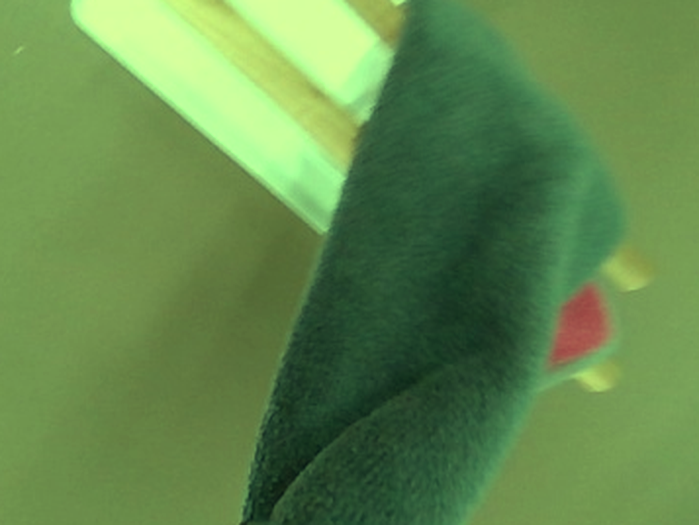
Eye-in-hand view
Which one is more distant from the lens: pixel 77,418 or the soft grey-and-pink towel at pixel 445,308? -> pixel 77,418
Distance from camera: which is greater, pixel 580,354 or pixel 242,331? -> pixel 242,331
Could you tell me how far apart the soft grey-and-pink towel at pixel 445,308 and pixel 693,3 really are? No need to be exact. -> 289 mm
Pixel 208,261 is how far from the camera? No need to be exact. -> 373 mm
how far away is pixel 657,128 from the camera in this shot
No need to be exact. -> 402 mm
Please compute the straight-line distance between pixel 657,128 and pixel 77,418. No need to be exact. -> 336 mm
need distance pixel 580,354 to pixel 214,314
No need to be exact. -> 183 mm
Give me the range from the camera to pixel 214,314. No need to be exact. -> 382 mm
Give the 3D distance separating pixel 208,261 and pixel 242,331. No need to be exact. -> 42 mm
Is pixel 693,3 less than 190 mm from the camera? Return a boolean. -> false
